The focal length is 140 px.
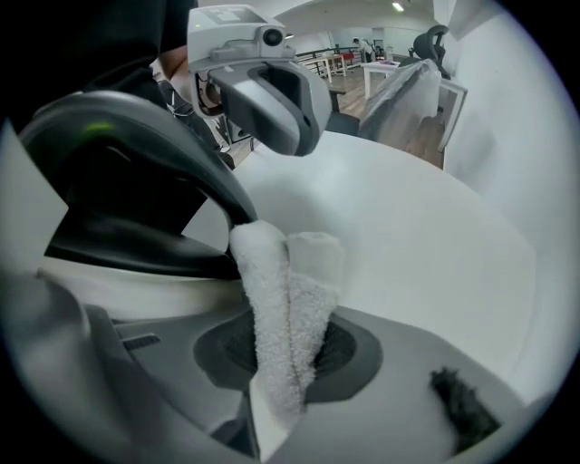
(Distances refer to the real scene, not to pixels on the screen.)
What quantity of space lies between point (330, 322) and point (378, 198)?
6.20 inches

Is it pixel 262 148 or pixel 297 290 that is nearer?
pixel 297 290

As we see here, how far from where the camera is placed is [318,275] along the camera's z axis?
0.244 feet

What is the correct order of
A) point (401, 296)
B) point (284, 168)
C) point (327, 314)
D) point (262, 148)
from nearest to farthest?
point (327, 314)
point (401, 296)
point (284, 168)
point (262, 148)

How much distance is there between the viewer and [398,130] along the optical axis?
1.455 feet

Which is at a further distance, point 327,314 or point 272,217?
point 272,217

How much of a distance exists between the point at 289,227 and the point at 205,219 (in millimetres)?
172

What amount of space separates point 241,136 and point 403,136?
0.746 metres

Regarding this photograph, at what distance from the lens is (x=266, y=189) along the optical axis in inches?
8.88

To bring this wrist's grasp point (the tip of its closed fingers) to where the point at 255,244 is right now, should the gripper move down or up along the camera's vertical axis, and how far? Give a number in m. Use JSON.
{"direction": "up", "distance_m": 0.044}

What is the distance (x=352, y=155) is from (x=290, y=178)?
0.109m

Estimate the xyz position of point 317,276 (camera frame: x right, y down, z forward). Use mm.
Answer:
(15, 26, 74)

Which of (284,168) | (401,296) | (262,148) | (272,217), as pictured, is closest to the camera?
(401,296)

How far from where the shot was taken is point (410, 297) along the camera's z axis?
0.103 meters

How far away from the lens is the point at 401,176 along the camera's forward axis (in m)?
0.155

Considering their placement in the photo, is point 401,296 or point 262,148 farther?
point 262,148

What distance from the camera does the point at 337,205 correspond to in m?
0.173

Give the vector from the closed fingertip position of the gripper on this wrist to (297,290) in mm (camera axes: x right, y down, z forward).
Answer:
(11, -20, -34)

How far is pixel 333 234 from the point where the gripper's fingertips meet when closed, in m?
0.093

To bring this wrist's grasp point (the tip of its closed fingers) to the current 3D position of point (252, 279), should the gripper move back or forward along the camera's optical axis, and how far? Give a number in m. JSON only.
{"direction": "back", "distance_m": 0.028}

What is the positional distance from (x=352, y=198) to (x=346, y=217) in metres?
0.028

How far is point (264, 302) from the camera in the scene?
73 millimetres

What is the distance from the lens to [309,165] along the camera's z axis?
0.217 m

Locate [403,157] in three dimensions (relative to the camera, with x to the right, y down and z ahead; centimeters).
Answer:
(17.8, -11.6, 16.4)

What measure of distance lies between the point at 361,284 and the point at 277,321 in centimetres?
10.0

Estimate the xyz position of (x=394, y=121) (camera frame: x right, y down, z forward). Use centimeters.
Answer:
(45.0, -47.1, 41.2)

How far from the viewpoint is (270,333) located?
0.067 m
